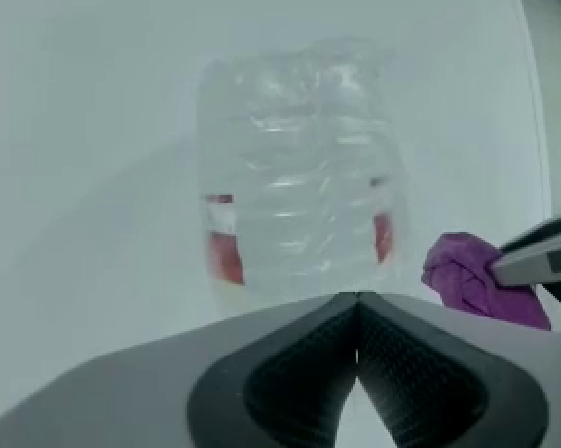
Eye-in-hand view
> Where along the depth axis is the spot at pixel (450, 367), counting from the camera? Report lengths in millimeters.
Roughly 66 mm.
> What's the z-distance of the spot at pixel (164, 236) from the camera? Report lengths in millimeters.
That's 589 mm.
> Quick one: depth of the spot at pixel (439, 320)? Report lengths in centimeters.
I'd estimate 8.7 cm.
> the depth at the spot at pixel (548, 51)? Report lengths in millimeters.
The camera is 1201 mm from the spot at pixel (548, 51).
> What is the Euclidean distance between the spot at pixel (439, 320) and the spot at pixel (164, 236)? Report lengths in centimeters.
Approximately 57.2 cm.
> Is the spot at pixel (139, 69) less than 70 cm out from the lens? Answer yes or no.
yes
